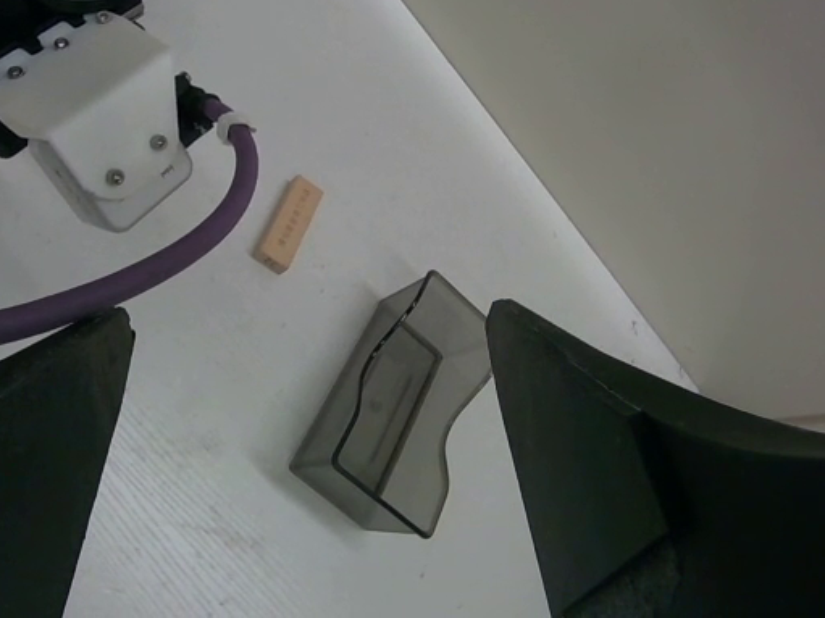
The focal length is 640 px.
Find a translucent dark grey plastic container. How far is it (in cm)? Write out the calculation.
Position in the image: (372, 452)
Opposite edges: (351, 517), (469, 304)
Size in the image = √((469 − 351)² + (517 − 304)²) = 244 px
True size ≈ 16.6 cm
Distance = focal length × true size ÷ size in the image = 640 × 16.6 ÷ 244 = 43.5 cm
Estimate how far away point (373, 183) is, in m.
0.539
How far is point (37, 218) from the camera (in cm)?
38.4
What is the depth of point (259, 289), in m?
0.447
